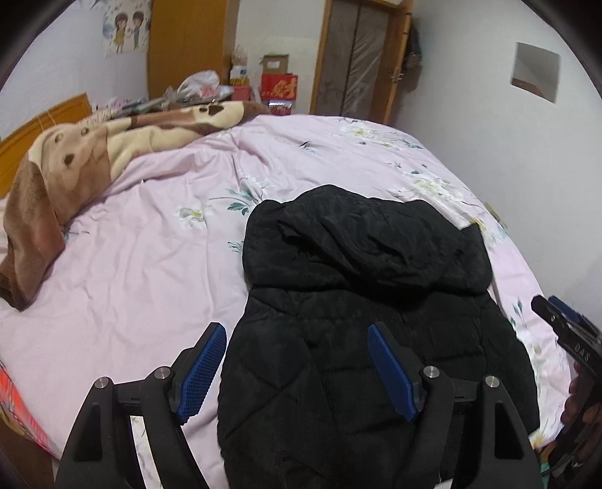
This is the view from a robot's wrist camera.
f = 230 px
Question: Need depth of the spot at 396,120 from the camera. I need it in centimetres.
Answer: 224.1 centimetres or so.

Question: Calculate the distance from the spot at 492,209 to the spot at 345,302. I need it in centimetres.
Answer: The distance is about 146.4 centimetres.

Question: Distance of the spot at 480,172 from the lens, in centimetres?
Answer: Around 115.5 centimetres.

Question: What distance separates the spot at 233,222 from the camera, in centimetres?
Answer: Roughly 45.7 centimetres from the viewpoint.

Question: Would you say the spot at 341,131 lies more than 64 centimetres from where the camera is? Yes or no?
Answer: Yes.

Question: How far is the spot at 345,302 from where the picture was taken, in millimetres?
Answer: Estimated at 331 millimetres.

